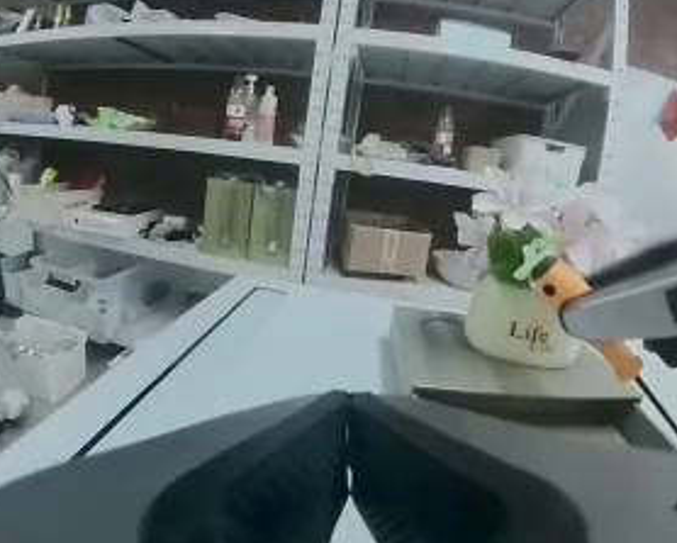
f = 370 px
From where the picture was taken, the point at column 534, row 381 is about 32.3 centimetres away.
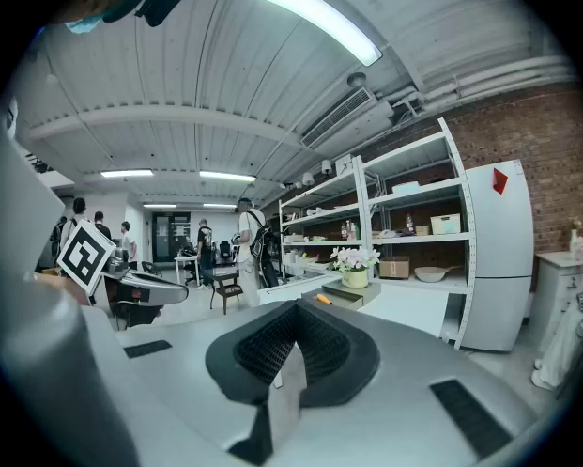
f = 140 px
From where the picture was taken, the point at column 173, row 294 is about 16.8 centimetres away.
